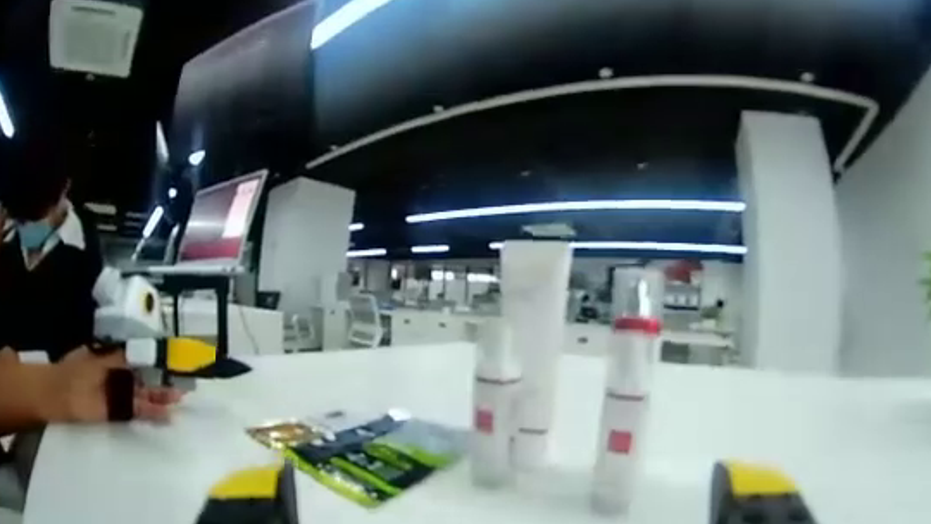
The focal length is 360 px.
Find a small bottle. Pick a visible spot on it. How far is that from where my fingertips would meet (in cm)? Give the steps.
Where the fingertips would meet: pixel (533, 460), depth ≈ 12.8 cm
Small bottle: pixel (495, 366), depth ≈ 23.8 cm
Ahead = object depth - fingertip depth = 23.8 - 12.8 = 11.0 cm
Right of the fingertips ≈ -1.7 cm
Down from the fingertips ≈ -2.0 cm
Distance = √(ahead² + right² + down²) = √(11.0² + (-1.7)² + (-2.0)²) = 11.3 cm
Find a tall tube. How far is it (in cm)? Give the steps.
Position in the image: (533, 266)
Opposite edges: (536, 242), (536, 464)
Apparent span = 464 - 242 = 222 px
Real span ≈ 18.0 cm
Distance = focal length · real span / apparent span = 360 · 18.0 / 222 = 29.2 cm
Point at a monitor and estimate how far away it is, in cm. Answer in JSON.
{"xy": [223, 207], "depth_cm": 70.3}
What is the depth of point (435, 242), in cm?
553.4
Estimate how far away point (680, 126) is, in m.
2.734
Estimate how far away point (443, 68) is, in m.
2.403
